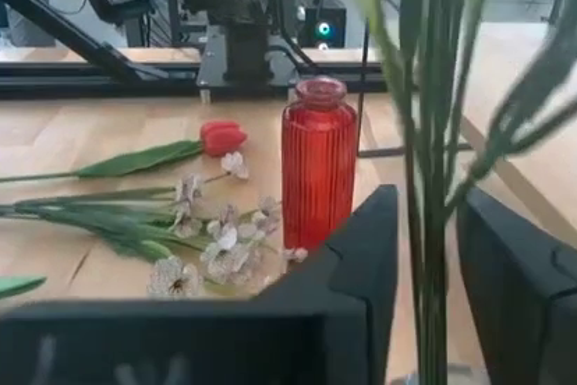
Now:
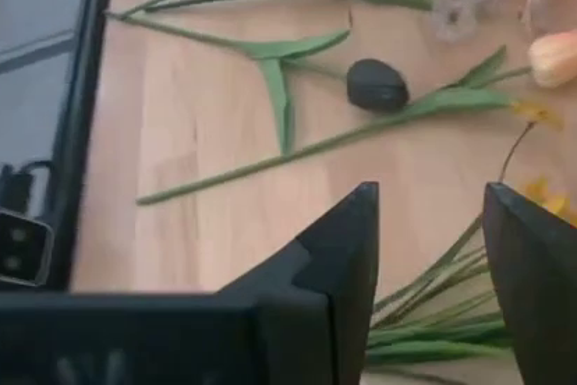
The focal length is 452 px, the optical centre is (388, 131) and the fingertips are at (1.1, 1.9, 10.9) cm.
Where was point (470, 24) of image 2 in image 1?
[196, 294]
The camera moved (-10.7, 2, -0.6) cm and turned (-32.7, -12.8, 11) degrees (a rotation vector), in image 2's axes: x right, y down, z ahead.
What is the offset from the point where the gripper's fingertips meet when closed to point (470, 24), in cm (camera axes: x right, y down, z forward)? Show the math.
Same point in image 1: (196, 294)
Lens distortion: small
Without the rotation = (196, 294) rotated by (32.7, 12.8, -11) degrees = (321, 48)
Disparity in x = 321 − 470 = -149 px
Pixels from centre = 321 − 388 = -67 px
Depth = (focal length × move right − pixels from centre × move ahead) ÷ disparity = (452 × (-10.7) − (-67) × (-0.6)) ÷ (-149) = (-4836.4 − 40.2) ÷ (-149) = -4876.6 ÷ (-149) = 32.7 cm
Right of the camera = (x − centre x) × depth ÷ focal length = (470 − 388) × 32.7 ÷ 452 = 5.9 cm
Down from the camera = (y − centre y) × depth ÷ focal length = (24 − 131) × 32.7 ÷ 452 = -7.7 cm
Offset = (right, down, depth) − fingertips = (5.9, -7.7, 32.7) − (1.1, 1.9, 10.9) = (4.8, -9.6, 21.8) cm
Between the fingers? no
